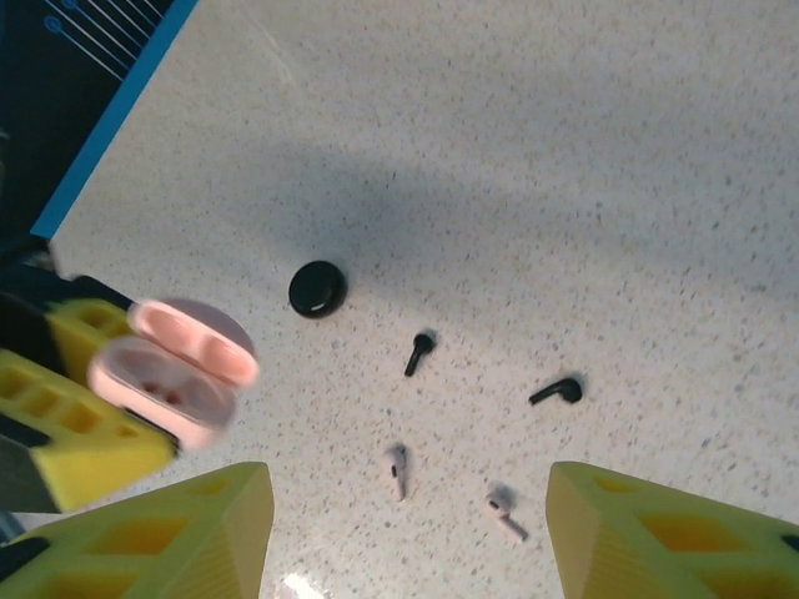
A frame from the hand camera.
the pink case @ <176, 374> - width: 4.3 cm.
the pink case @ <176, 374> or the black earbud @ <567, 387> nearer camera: The pink case.
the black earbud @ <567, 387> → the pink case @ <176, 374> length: 22.2 cm.
